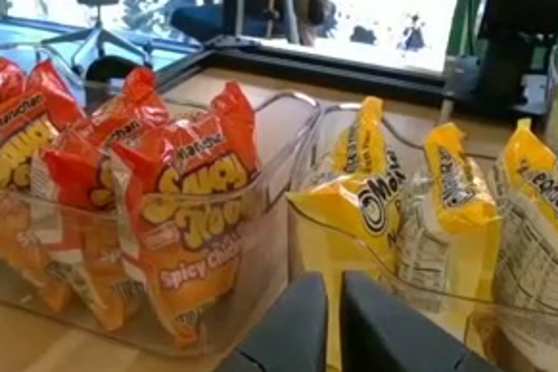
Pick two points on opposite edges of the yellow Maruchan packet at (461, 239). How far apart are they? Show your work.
True size ≈ 4.4 cm
Endpoints: (400, 233), (497, 243)
Size in pixels = √((497 − 400)² + (243 − 233)²) = 98 px
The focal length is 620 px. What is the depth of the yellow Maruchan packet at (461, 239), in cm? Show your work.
Depth = focal length × true size / size in pixels = 620 × 4.4 / 98 = 27.8 cm
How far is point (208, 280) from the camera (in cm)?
33.1
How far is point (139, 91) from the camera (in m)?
0.40
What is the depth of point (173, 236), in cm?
31.9
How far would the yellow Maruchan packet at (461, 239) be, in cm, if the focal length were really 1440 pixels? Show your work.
Depth = focal length × true size / size in pixels = 1440 × 4.4 / 98 = 64.7 cm
